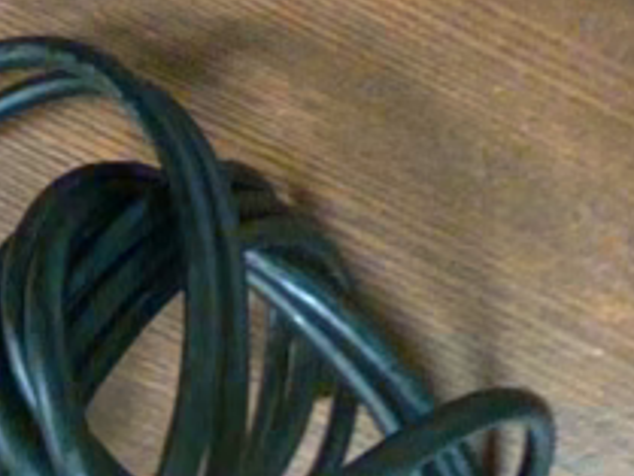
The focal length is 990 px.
The spot at (x=7, y=341) is at a depth of 14 cm.
As far as I can tell, the spot at (x=483, y=189) is 20 cm from the camera.
Going straight from the spot at (x=7, y=341) to the spot at (x=483, y=189) covers 10 cm.
